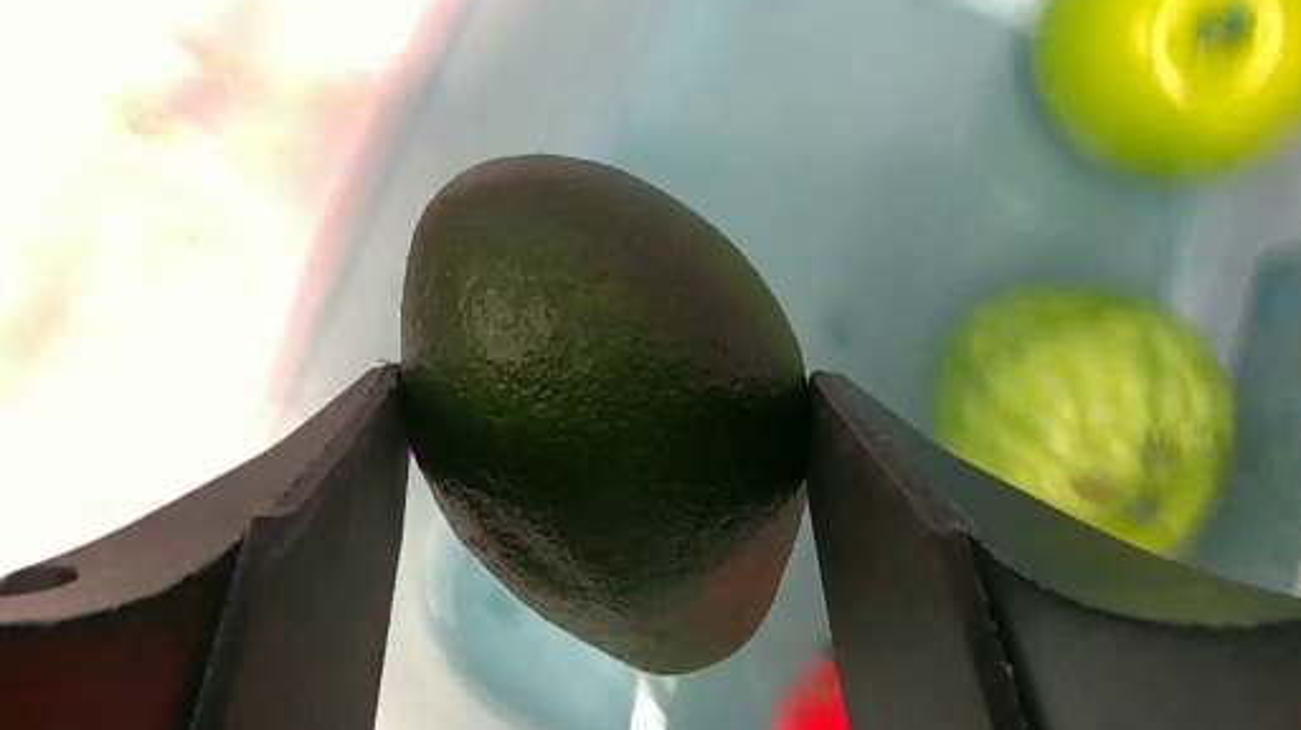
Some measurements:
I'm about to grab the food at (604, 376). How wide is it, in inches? It measures about 2.1 inches.
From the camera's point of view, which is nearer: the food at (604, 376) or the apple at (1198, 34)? The food, by the look of it.
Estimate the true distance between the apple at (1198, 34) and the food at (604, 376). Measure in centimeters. Around 22.3 centimeters.
